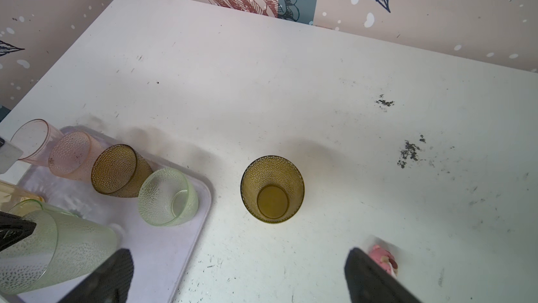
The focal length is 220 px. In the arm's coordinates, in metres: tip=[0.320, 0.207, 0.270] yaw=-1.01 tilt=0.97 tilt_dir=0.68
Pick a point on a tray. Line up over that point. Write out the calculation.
Tray: pixel (161, 247)
Spot straight below the gripper: (267, 258)
Gap right in the image ≈ -0.165 m
Gap up in the image ≈ 0.015 m
Image right, in the arm's axes = (cos(yaw), sin(yaw)) = (cos(-1.01), sin(-1.01)) = (0.532, -0.847)
Image up, in the arm's axes = (-sin(yaw), cos(yaw)) = (0.847, 0.532)
Move = gap right · image right + gap up · image up = -0.165 · (0.532, -0.847) + 0.015 · (0.847, 0.532) = (-0.075, 0.148) m
Target = tip + move = (0.320, 0.207) + (-0.075, 0.148) = (0.245, 0.355) m
Length of the move = √((-0.075)² + 0.148²) = 0.166 m
Lined up before moving (within 0.02 m)? 0.166 ≥ 0.02, so no
